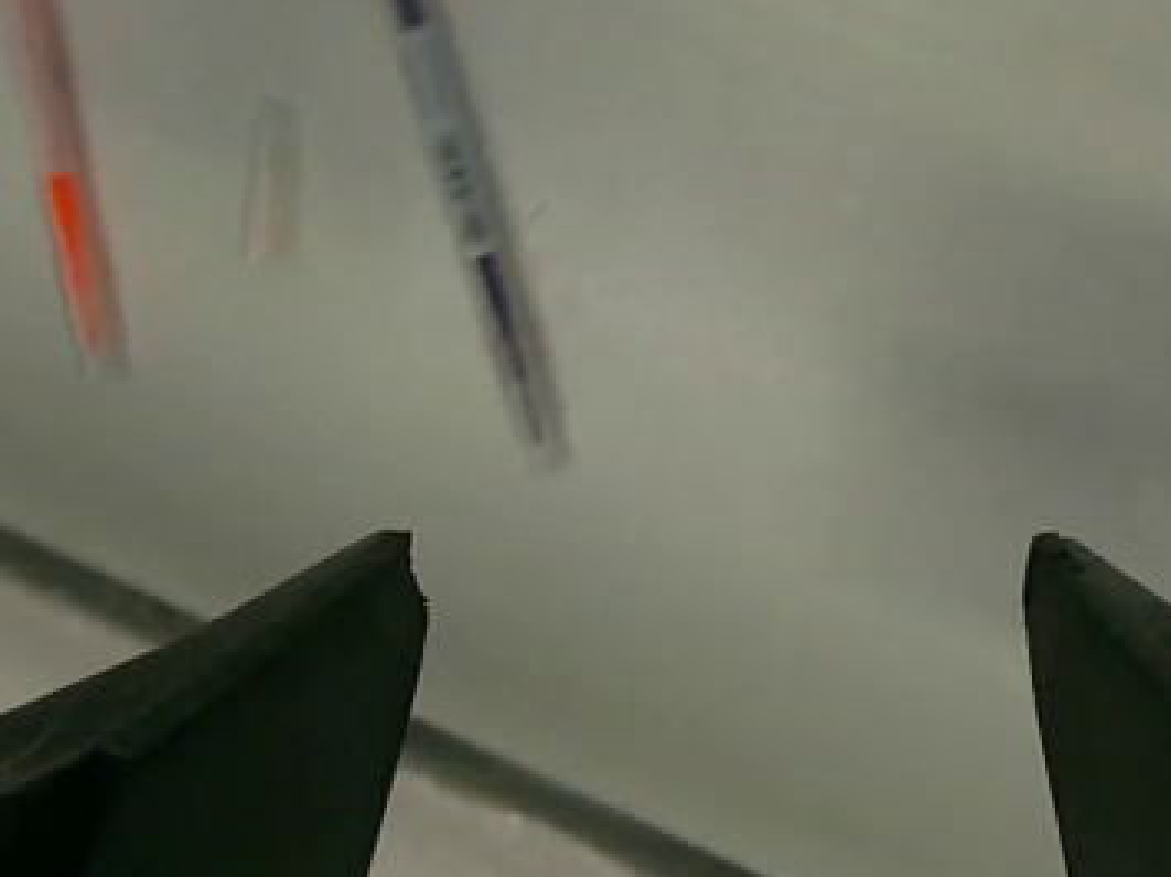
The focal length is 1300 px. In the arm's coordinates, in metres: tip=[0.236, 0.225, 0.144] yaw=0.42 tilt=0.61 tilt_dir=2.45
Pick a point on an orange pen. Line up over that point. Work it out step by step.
Orange pen: pixel (34, 47)
Going straight down, the gripper lands at: (930, 304)
Gap right in the picture ≈ -0.212 m
Gap up in the picture ≈ 0.048 m
Picture right, in the arm's axes = (cos(yaw), sin(yaw)) = (cos(0.42), sin(0.42)) = (0.913, 0.408)
Picture up, in the arm's axes = (-sin(yaw), cos(yaw)) = (-0.408, 0.913)
Move = gap right × picture right + gap up × picture up = -0.212 × (0.913, 0.408) + 0.048 × (-0.408, 0.913) = (-0.213, -0.043) m
Target = tip + move = (0.236, 0.225) + (-0.213, -0.043) = (0.023, 0.182) m
Distance to move = √((-0.213)² + (-0.043)²) = 0.217 m
Lined up to begin with (within 0.02 m)? 0.217 ≥ 0.02, so no
